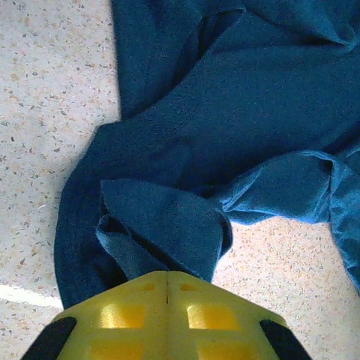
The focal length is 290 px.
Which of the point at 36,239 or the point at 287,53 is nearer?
the point at 36,239

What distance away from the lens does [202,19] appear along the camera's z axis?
0.730 ft

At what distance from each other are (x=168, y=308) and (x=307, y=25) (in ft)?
0.919

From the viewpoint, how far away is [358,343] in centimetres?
42.3

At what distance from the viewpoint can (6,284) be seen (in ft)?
0.638

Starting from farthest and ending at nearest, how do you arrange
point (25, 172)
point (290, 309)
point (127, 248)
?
point (290, 309) > point (25, 172) > point (127, 248)

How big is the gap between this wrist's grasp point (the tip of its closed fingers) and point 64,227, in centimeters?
13.2

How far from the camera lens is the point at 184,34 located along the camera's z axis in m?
0.220

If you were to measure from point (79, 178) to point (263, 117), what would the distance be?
0.176 meters

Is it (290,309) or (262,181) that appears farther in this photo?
(290,309)

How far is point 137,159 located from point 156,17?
0.344 ft

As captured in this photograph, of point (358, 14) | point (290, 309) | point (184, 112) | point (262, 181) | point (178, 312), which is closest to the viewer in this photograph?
point (178, 312)

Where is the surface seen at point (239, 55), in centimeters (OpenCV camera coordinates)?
(5.0, -10.5, 24.8)

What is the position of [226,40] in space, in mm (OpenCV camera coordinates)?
(38, -114, 239)

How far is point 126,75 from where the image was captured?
21.0cm

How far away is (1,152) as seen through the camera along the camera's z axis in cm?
18.2

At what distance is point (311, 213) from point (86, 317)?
0.290 m

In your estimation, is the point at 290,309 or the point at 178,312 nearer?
the point at 178,312

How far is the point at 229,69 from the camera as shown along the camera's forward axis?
25.0 cm

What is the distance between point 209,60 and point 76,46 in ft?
0.334

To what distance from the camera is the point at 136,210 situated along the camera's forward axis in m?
0.155

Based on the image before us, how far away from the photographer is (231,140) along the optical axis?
0.263 metres

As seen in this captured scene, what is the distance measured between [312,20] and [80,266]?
0.916 ft

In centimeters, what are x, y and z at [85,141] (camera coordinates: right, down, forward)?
(-6.8, -2.8, 20.7)

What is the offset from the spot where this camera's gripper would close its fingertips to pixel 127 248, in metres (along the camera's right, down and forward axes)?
(-0.021, -0.002, 0.044)

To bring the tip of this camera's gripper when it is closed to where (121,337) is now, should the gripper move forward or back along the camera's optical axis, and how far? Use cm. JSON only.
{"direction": "back", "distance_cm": 3.6}

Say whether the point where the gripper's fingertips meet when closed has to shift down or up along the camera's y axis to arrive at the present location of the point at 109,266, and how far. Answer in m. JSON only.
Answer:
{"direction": "down", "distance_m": 0.027}
